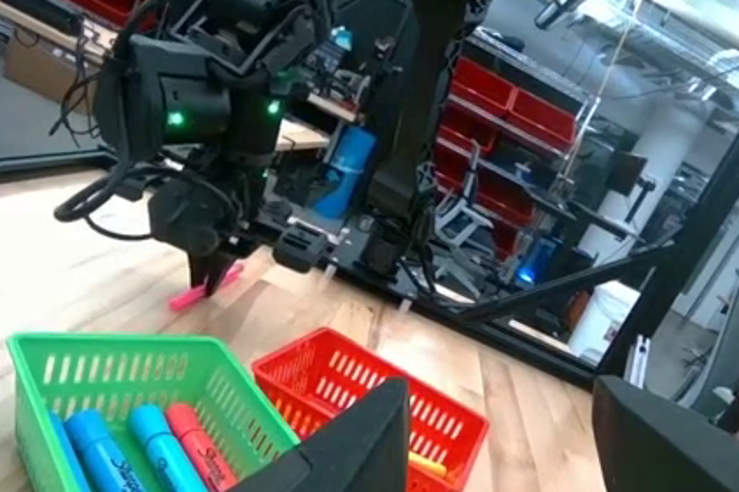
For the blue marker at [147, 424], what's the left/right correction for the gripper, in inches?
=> 7.3 inches left
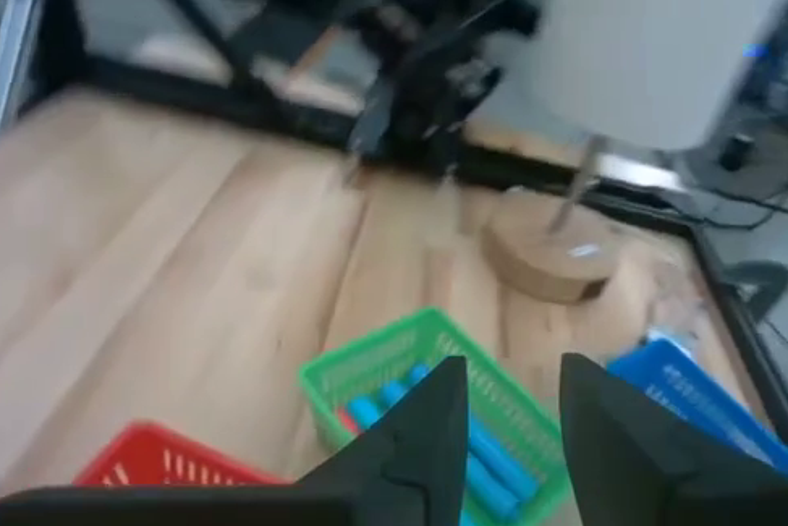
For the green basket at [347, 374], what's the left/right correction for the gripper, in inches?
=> 3.4 inches left
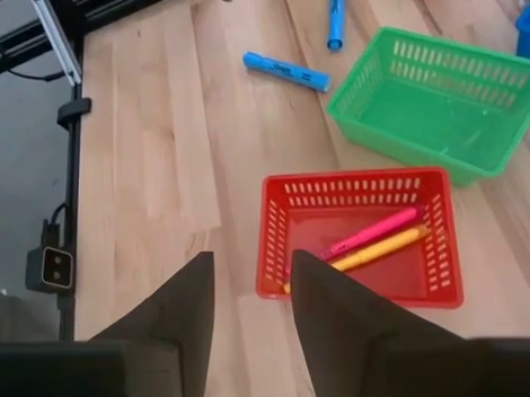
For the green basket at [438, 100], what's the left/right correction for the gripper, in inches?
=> 8.4 inches right
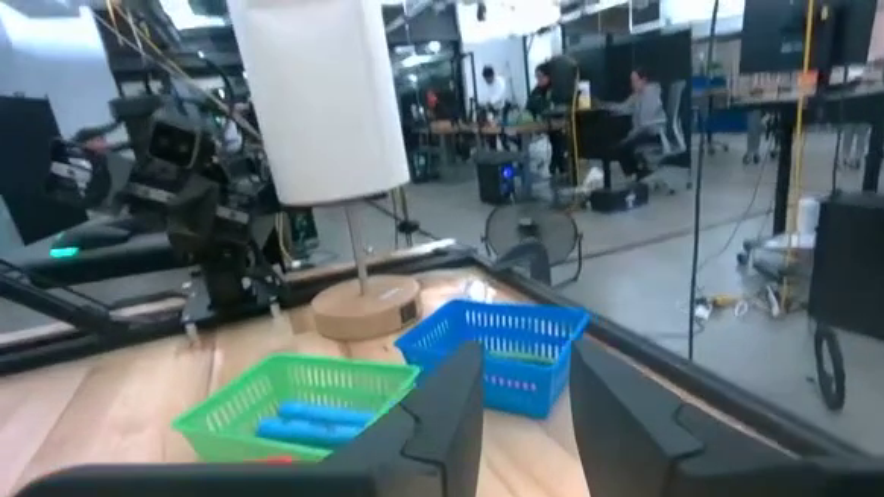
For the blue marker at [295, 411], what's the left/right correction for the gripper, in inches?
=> 6.8 inches left
